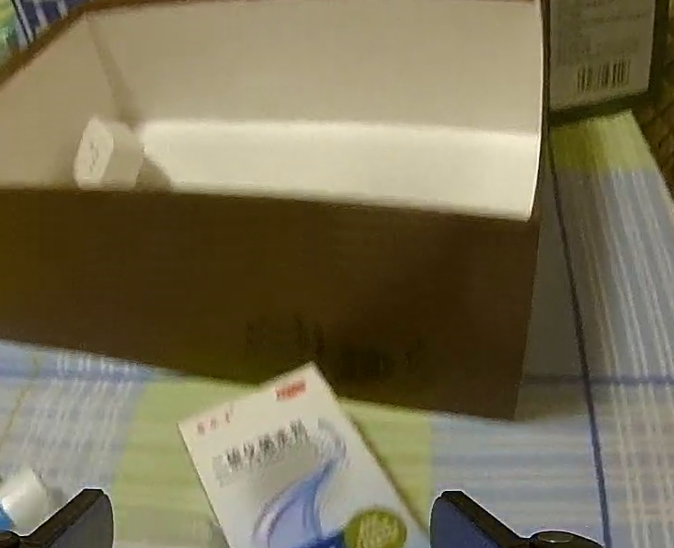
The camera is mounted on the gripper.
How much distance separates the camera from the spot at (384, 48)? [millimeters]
It's about 458 millimeters away.
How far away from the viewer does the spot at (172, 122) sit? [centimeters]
About 54.9 centimeters.
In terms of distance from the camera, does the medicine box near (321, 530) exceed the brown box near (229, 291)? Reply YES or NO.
NO
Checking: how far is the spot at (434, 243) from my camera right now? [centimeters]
The depth is 24.6 centimeters.
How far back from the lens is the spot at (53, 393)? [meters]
Depth: 0.354 meters.
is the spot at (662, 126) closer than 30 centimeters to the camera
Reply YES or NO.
NO
